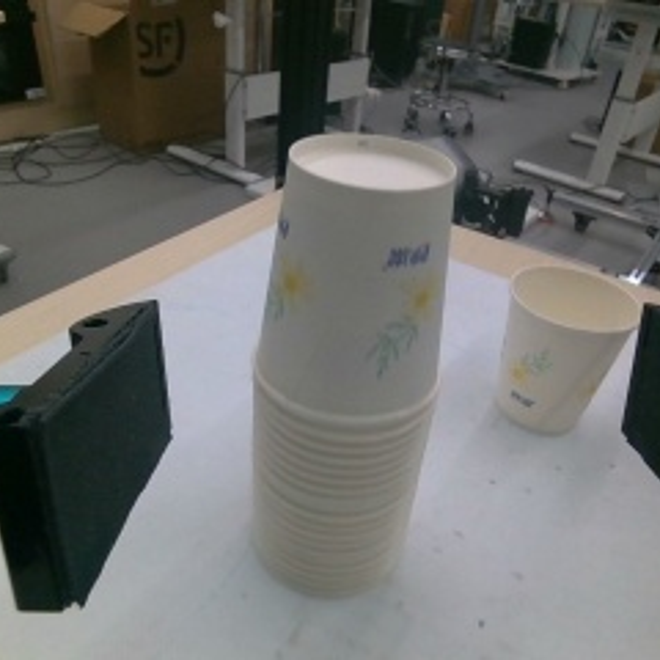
(1) What's the overall length of the top cup at (350, 339)? Round it. Tell me briefly.
Solution: Approximately 9 cm.
(2) Is the breadth of the top cup at (350, 339) smaller than 3 cm?
Solution: no
(3) Compute the depth of the top cup at (350, 339) in camera coordinates. Round it. Tell me briefly.
Solution: The camera is 19 cm from the top cup at (350, 339).
